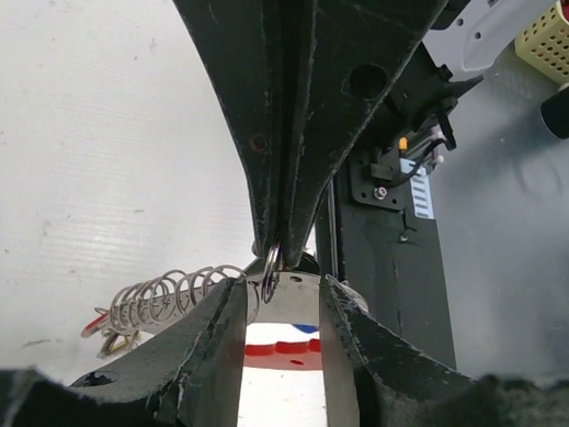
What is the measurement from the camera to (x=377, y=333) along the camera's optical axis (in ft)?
0.319

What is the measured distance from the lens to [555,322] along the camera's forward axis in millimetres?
578

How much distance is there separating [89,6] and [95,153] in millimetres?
156

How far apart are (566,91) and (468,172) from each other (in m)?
0.249

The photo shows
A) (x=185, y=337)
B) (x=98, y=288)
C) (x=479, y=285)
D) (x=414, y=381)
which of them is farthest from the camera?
(x=479, y=285)

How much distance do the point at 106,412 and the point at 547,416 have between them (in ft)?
0.118

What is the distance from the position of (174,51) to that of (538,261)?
506 millimetres

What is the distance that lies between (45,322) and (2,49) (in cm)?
23.4

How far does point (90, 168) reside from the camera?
0.398 m

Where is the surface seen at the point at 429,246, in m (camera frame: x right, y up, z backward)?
(0.161, -0.037, -0.529)

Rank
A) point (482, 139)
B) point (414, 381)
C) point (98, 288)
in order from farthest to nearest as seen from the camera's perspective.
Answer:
point (482, 139)
point (98, 288)
point (414, 381)

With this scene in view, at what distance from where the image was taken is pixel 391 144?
21.07 inches

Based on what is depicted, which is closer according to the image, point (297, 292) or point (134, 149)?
point (297, 292)

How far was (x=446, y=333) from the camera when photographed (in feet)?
1.626

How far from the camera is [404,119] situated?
49.3cm

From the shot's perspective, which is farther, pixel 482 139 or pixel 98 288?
pixel 482 139

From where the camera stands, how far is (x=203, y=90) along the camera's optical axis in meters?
0.476

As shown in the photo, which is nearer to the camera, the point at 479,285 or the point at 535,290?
the point at 479,285

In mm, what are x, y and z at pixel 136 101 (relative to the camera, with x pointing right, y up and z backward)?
(-136, 102, -440)

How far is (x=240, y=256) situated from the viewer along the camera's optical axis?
427mm

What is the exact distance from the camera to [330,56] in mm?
90

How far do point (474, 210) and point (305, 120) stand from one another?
0.534 m

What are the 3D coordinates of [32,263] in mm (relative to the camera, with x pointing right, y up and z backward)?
(-188, -38, -352)
